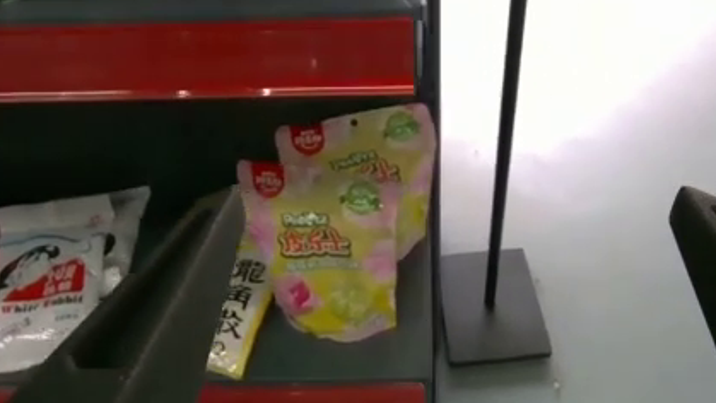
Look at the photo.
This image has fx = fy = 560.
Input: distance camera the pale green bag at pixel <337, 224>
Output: 56.2 centimetres
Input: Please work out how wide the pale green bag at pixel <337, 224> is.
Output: 14.7 centimetres
